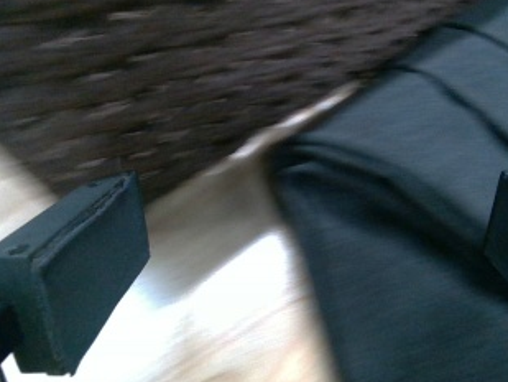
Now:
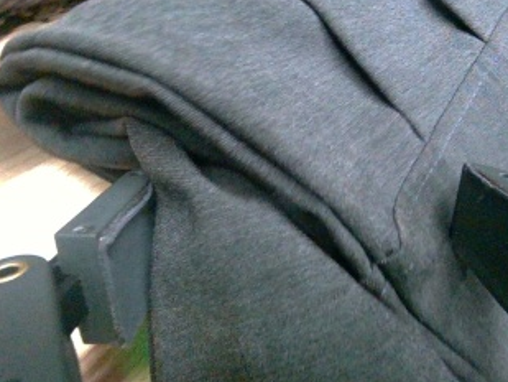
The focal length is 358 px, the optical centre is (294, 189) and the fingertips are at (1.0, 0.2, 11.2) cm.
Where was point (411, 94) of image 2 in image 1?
out of view
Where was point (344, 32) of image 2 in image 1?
[496, 120]
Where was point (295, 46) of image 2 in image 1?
[461, 134]
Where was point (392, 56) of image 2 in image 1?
out of view
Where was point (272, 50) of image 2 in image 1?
[447, 139]
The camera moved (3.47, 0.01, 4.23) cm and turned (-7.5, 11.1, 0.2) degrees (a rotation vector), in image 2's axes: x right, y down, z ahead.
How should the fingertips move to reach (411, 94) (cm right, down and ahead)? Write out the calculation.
Match in image 1: out of view, so can't triangulate
Estimated depth ≈ 12.9 cm
Right of the camera = (x - centre x) · depth / focal length = (411 - 294) · 12.9 / 358 = 4.2 cm
Down from the camera = (y - centre y) · depth / focal length = (94 - 189) · 12.9 / 358 = -3.4 cm
From the fingertips = (right, down, depth) - fingertips = (4.2, -3.4, 12.9) - (1.0, 0.2, 11.2) = (3.2, -3.6, 1.7) cm
Between the fingers? no
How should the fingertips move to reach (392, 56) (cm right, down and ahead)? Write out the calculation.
Match in image 1: out of view, so can't triangulate
Estimated depth ≈ 13.1 cm
Right of the camera = (x - centre x) · depth / focal length = (392 - 294) · 13.1 / 358 = 3.6 cm
Down from the camera = (y - centre y) · depth / focal length = (56 - 189) · 13.1 / 358 = -4.9 cm
From the fingertips = (right, down, depth) - fingertips = (3.6, -4.9, 13.1) - (1.0, 0.2, 11.2) = (2.6, -5.1, 1.9) cm
Between the fingers? no
